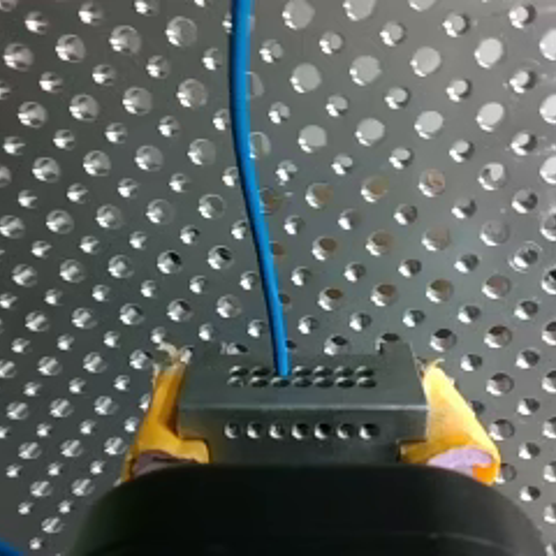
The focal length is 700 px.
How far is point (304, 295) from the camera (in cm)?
26.4
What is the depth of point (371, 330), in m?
0.27
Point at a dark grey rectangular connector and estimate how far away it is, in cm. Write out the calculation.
Location: (332, 413)
Edge pixels: (179, 405), (424, 402)
Span in the image = sqrt((424 - 179)**2 + (405 - 402)**2) = 245 px
Physical span ~ 4.0 cm
Distance = focal length * physical span / span in the image = 700 * 4.0 / 245 = 11.4 cm
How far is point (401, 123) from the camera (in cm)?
23.7
